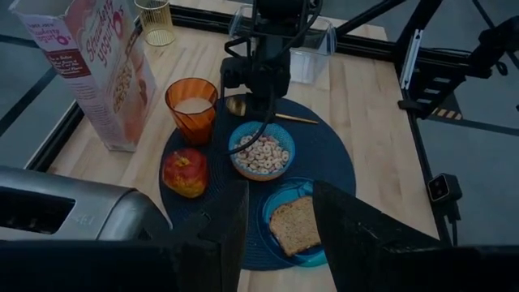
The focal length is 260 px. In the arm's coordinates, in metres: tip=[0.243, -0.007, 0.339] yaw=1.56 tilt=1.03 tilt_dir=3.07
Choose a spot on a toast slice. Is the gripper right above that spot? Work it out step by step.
Toast slice: at (293, 225)
Spot straight below the gripper: below the picture
Offset right in the picture ≈ 0.080 m
Offset up in the picture ≈ 0.126 m
Picture right, in the arm's axes = (cos(yaw), sin(yaw)) = (cos(1.56), sin(1.56)) = (0.011, 1.000)
Picture up, in the arm's axes = (-sin(yaw), cos(yaw)) = (-1.000, 0.011)
Move = offset right × picture right + offset up × picture up = 0.080 × (0.011, 1.000) + 0.126 × (-1.000, 0.011) = (-0.125, 0.081) m
Target = tip + move = (0.243, -0.007) + (-0.125, 0.081) = (0.118, 0.074) m
Length of the move = √((-0.125)² + 0.081²) = 0.149 m
Lined up (within 0.02 m)? 0.149 ≥ 0.02, so no
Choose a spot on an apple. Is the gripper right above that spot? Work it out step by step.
Apple: at (184, 169)
Spot straight below the gripper: below the picture
Offset right in the picture ≈ -0.104 m
Offset up in the picture ≈ 0.178 m
Picture right, in the arm's axes = (cos(yaw), sin(yaw)) = (cos(1.56), sin(1.56)) = (0.011, 1.000)
Picture up, in the arm's axes = (-sin(yaw), cos(yaw)) = (-1.000, 0.011)
Move = offset right × picture right + offset up × picture up = -0.104 × (0.011, 1.000) + 0.178 × (-1.000, 0.011) = (-0.179, -0.102) m
Target = tip + move = (0.243, -0.007) + (-0.179, -0.102) = (0.064, -0.109) m
Length of the move = √((-0.179)² + (-0.102)²) = 0.206 m
Lined up (within 0.02 m)? 0.206 ≥ 0.02, so no
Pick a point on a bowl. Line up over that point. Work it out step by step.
Bowl: at (274, 130)
Spot straight below the gripper: below the picture
Offset right in the picture ≈ 0.045 m
Offset up in the picture ≈ 0.295 m
Picture right, in the arm's axes = (cos(yaw), sin(yaw)) = (cos(1.56), sin(1.56)) = (0.011, 1.000)
Picture up, in the arm's axes = (-sin(yaw), cos(yaw)) = (-1.000, 0.011)
Move = offset right × picture right + offset up × picture up = 0.045 × (0.011, 1.000) + 0.295 × (-1.000, 0.011) = (-0.295, 0.048) m
Target = tip + move = (0.243, -0.007) + (-0.295, 0.048) = (-0.052, 0.041) m
Length of the move = √((-0.295)² + 0.048²) = 0.299 m
Lined up to begin with (within 0.02 m)? 0.299 ≥ 0.02, so no
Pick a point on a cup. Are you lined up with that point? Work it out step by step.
Cup: at (191, 93)
Spot straight below the gripper: below the picture
Offset right in the picture ≈ -0.118 m
Offset up in the picture ≈ 0.337 m
Picture right, in the arm's axes = (cos(yaw), sin(yaw)) = (cos(1.56), sin(1.56)) = (0.011, 1.000)
Picture up, in the arm's axes = (-sin(yaw), cos(yaw)) = (-1.000, 0.011)
Move = offset right × picture right + offset up × picture up = -0.118 × (0.011, 1.000) + 0.337 × (-1.000, 0.011) = (-0.338, -0.114) m
Target = tip + move = (0.243, -0.007) + (-0.338, -0.114) = (-0.095, -0.121) m
Length of the move = √((-0.338)² + (-0.114)²) = 0.357 m
Lined up (within 0.02 m)? 0.357 ≥ 0.02, so no
